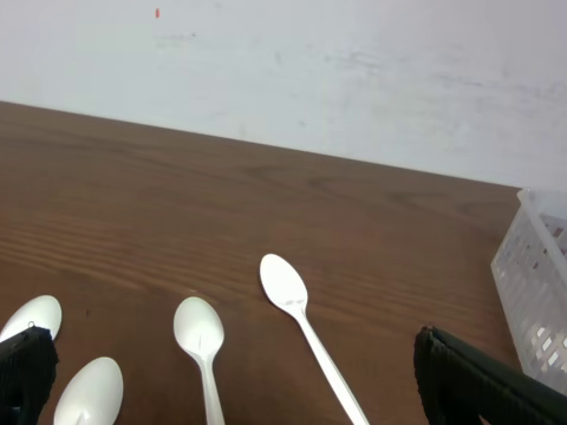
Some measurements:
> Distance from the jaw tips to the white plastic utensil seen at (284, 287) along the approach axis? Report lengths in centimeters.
Around 19.9 cm forward.
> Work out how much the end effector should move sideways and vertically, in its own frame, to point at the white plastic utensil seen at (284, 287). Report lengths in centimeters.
Move 4.6 cm to the right and 13.1 cm down.
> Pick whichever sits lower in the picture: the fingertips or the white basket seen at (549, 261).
In the picture, the fingertips appear lower than the white basket seen at (549, 261).
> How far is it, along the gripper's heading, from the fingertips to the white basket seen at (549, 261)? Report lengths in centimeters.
Around 17.7 cm to go.
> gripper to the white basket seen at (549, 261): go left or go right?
Looks like right.
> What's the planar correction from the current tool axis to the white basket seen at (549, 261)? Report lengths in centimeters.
In gripper coordinates, pointing the fingers straight at the white basket seen at (549, 261) calls for a shift of 24.7 cm to the right and 9.0 cm down.
